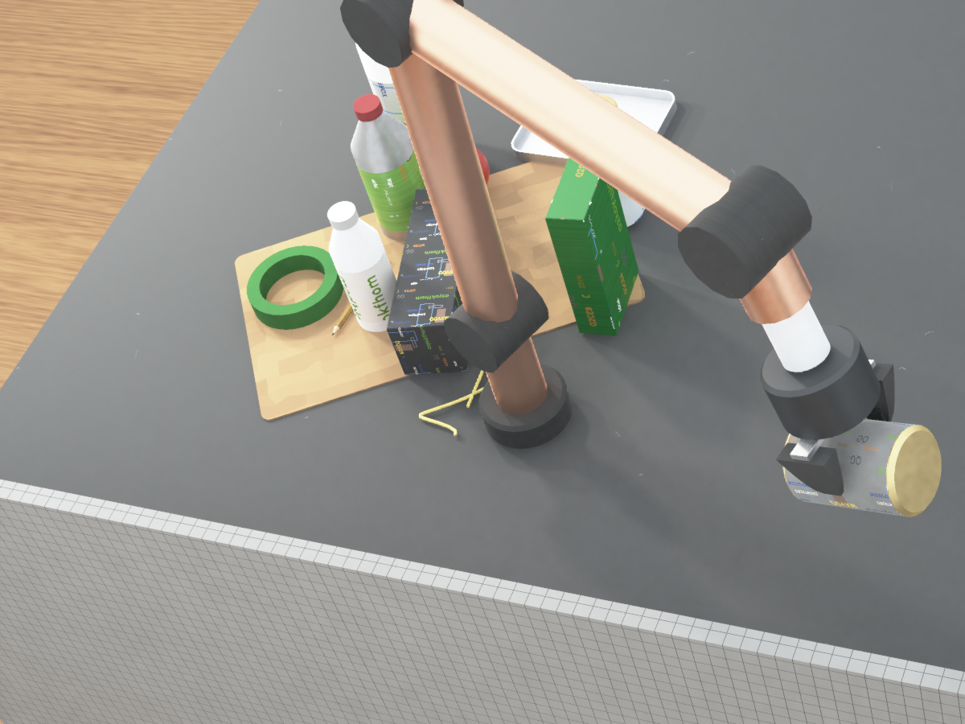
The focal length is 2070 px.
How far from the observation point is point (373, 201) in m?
2.304

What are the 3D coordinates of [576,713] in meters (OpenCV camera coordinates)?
(0.085, 0.317, 1.862)

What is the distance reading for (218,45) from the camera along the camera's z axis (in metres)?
3.836

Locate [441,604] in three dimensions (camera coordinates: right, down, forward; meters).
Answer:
(-0.035, 0.211, 1.802)

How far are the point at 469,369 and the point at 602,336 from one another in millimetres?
145

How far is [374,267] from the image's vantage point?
2.182 m

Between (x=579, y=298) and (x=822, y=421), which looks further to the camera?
(x=579, y=298)

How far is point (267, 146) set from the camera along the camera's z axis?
8.227 feet

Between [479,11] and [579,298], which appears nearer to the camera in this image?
[579,298]

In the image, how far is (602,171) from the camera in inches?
63.09

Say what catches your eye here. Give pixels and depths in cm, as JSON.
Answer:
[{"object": "can", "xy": [880, 469], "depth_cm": 163.5}, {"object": "bottle", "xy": [386, 165], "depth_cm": 224.9}]

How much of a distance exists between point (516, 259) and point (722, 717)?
2.218 ft

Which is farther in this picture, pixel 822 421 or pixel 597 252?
pixel 597 252

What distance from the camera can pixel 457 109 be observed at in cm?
178.4

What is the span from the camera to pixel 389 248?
233.1 cm

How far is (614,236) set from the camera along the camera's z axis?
212.8cm

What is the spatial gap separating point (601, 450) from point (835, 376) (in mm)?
497

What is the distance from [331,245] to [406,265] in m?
0.083
